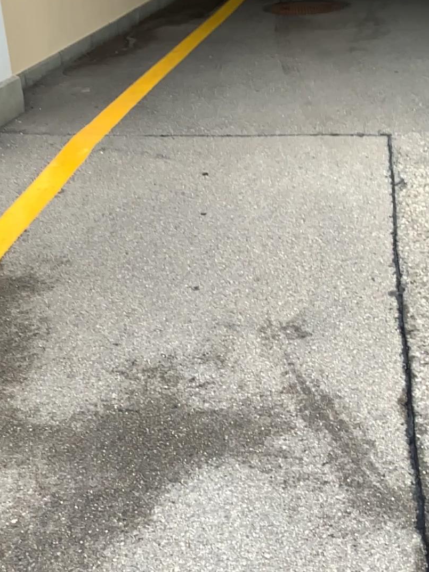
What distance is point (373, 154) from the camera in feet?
13.6

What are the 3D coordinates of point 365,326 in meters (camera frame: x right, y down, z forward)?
(0.50, 0.14, 2.79)

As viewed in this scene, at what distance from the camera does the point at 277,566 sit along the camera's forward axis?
1915mm

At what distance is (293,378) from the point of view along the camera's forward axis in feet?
8.41

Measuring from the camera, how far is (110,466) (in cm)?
226

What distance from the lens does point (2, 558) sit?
2.00 metres

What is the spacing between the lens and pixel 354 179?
3.90 meters

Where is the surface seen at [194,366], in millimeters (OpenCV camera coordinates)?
(-65, 255, 2666)

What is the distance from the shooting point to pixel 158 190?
3910 millimetres

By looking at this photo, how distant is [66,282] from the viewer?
3228 mm

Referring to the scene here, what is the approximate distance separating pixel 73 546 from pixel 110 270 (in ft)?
4.73

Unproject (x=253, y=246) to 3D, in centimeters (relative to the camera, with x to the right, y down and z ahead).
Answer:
(16, -15, 336)

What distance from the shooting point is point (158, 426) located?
2.40 m

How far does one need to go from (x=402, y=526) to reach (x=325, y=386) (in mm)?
592
